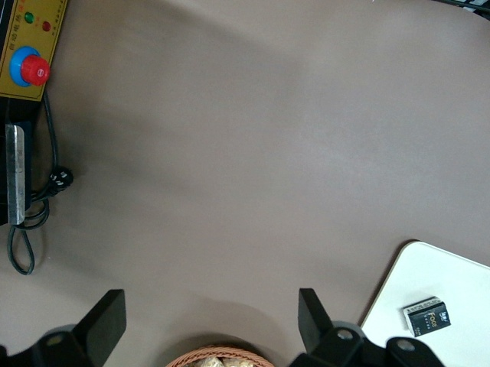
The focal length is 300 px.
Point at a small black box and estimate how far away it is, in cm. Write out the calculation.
Position in the image: (427, 316)
Endpoints: (407, 322), (446, 309)
Size in pixels = √((446 − 407)² + (322 − 309)²) = 41 px
Actual size ≈ 7.1 cm
Depth = focal length × actual size / size in pixels = 300 × 7.1 / 41 = 52.0 cm
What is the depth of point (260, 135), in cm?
50.0
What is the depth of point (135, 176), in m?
0.517
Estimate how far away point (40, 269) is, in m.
0.561
